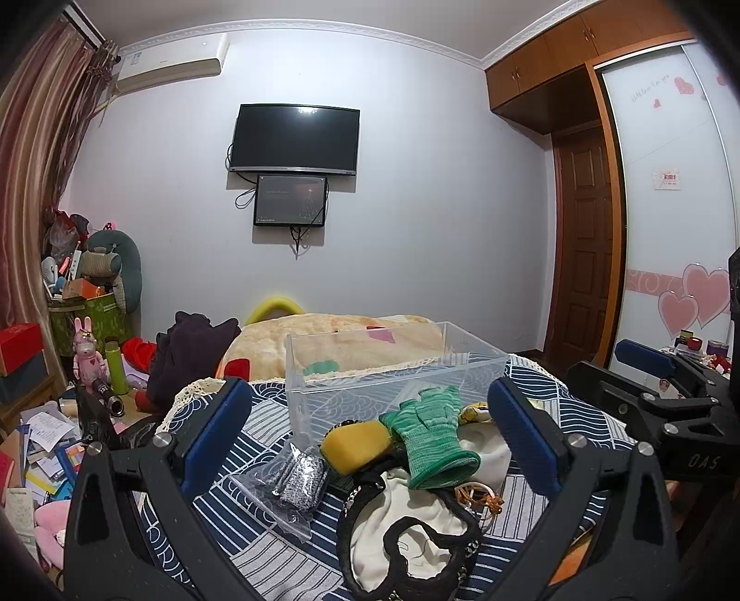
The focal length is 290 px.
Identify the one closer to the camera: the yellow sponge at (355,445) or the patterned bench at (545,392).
In the depth comparison of the yellow sponge at (355,445) and the patterned bench at (545,392), the closer one is the yellow sponge.
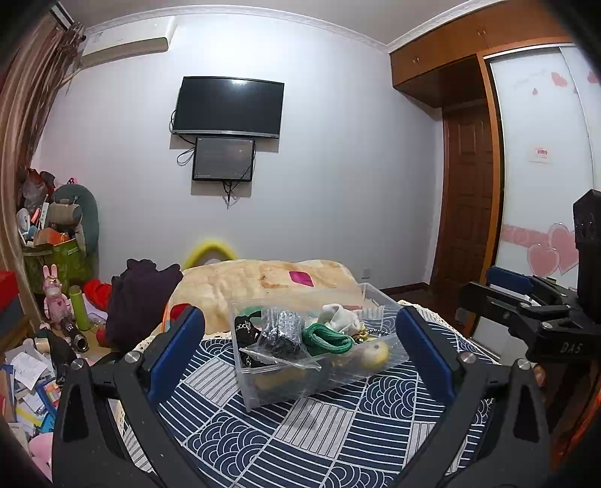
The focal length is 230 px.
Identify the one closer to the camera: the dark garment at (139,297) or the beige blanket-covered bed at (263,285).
In the depth comparison of the dark garment at (139,297) and the beige blanket-covered bed at (263,285), the closer one is the dark garment.
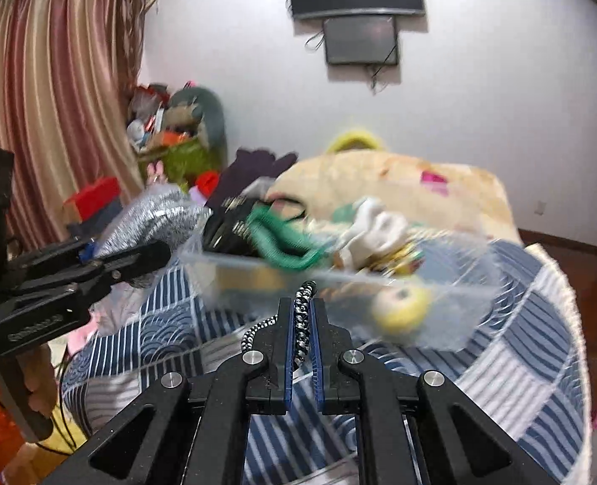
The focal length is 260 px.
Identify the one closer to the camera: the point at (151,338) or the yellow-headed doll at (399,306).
In the depth comparison of the point at (151,338) and the yellow-headed doll at (399,306), the closer one is the yellow-headed doll at (399,306).
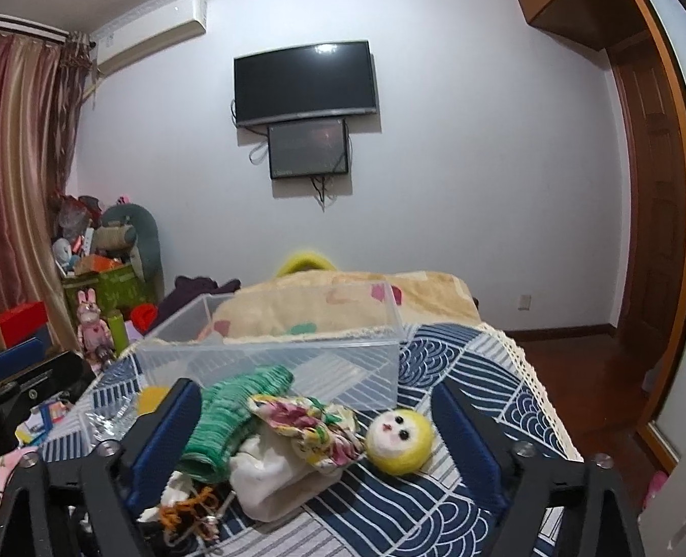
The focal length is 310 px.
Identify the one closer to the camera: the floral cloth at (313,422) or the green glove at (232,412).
In the depth comparison of the floral cloth at (313,422) and the green glove at (232,412), the closer one is the floral cloth.
